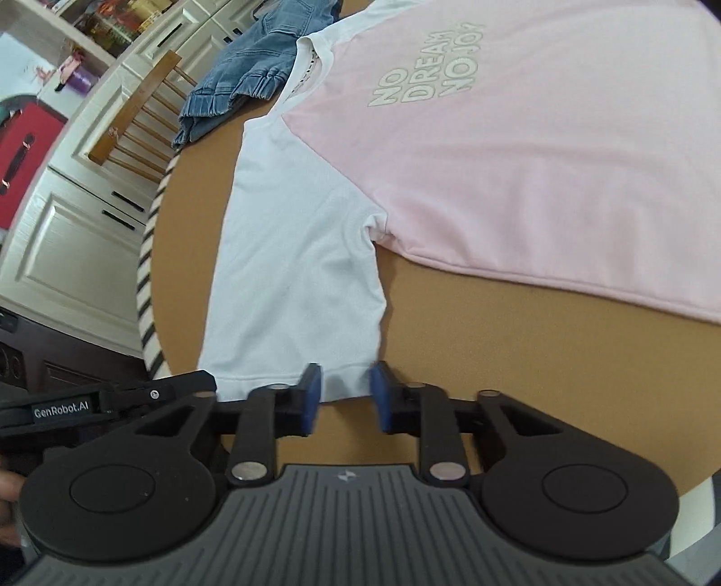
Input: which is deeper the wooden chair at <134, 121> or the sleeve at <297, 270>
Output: The wooden chair.
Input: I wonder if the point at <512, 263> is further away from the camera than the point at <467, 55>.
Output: No.
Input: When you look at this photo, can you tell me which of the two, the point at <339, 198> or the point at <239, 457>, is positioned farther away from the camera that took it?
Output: The point at <339, 198>.
